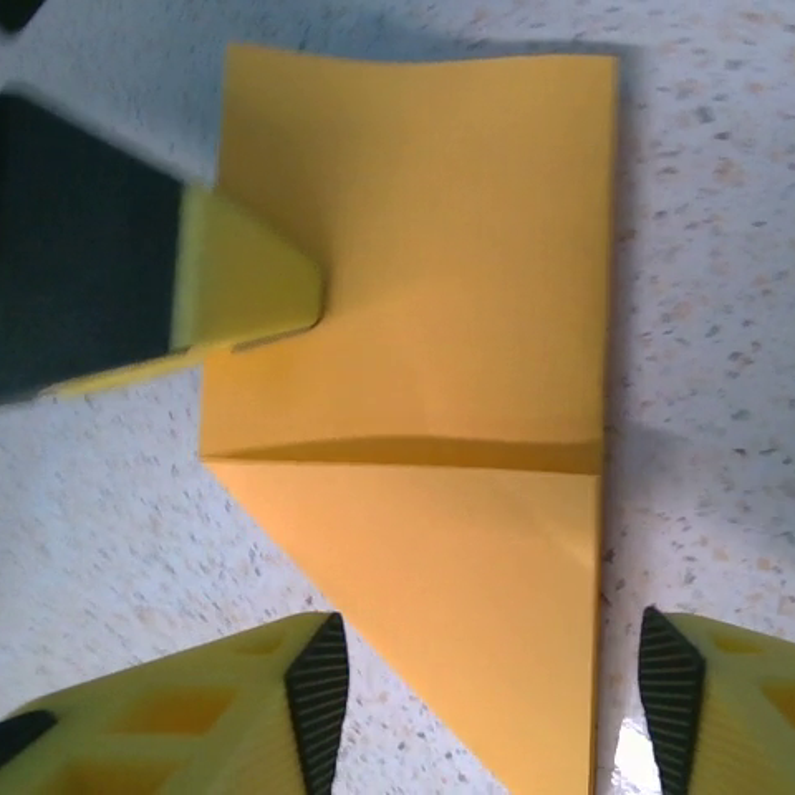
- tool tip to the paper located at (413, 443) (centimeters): 7.5
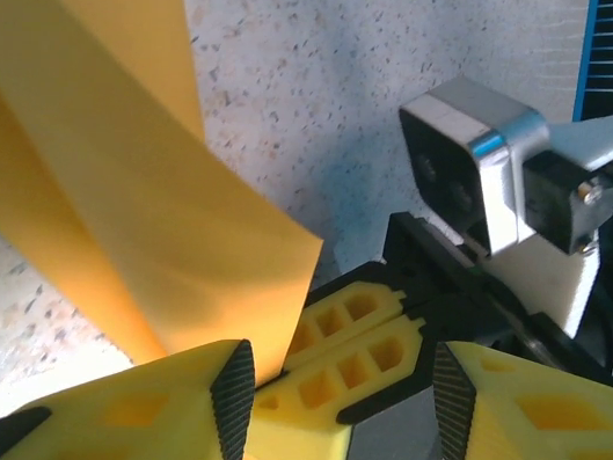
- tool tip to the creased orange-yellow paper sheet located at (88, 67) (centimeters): 8.9
